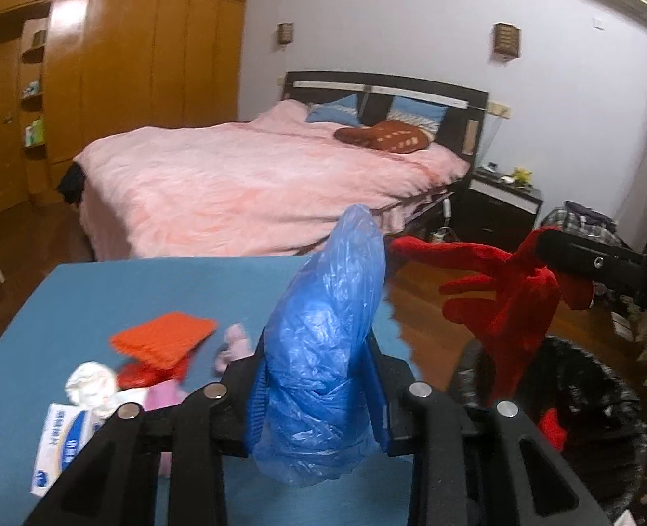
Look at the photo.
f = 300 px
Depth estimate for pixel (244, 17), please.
255.5 cm

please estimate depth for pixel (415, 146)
161.4 cm

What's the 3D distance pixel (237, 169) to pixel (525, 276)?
84.2 cm

